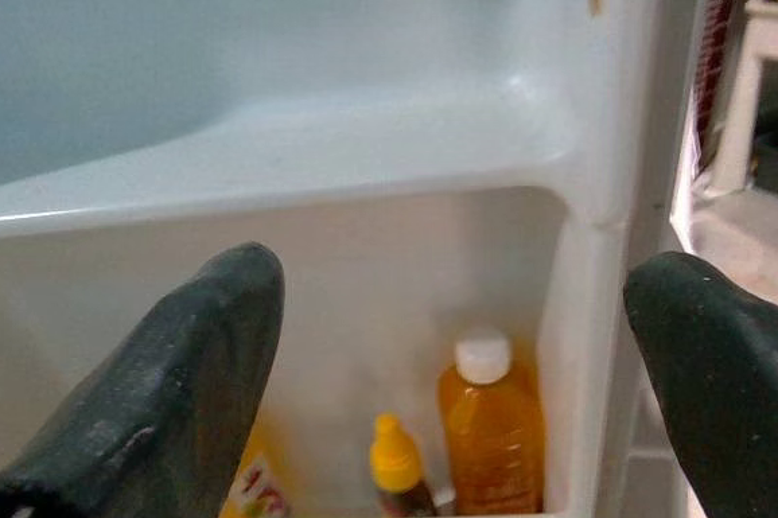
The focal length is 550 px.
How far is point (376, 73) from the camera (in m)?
0.227
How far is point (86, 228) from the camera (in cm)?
20.5
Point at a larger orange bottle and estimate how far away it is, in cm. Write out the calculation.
Location: (489, 432)
Edge pixels: (445, 430), (540, 415)
Size in the image = sqrt((540 - 445)^2 + (430 - 415)^2) = 96 px
Real size: about 5.6 cm
Depth = focal length * real size / size in the image = 550 * 5.6 / 96 = 32.1 cm
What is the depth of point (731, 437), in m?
0.072
